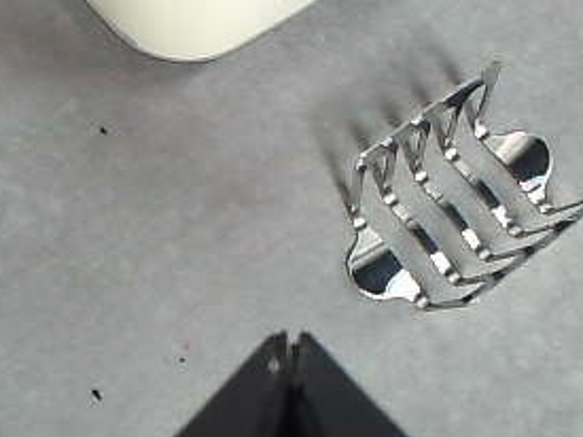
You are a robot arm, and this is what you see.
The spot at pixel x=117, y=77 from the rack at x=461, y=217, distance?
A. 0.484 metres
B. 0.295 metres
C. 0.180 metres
C
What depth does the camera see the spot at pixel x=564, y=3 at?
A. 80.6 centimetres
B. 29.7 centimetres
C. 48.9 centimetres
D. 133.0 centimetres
C
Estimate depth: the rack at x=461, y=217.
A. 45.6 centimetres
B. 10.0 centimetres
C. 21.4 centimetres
A
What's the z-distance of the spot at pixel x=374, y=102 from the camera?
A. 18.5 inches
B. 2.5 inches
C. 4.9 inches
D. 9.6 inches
A
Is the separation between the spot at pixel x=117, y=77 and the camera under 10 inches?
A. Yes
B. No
B
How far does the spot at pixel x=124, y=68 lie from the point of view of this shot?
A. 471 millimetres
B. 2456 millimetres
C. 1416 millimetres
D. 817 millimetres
A
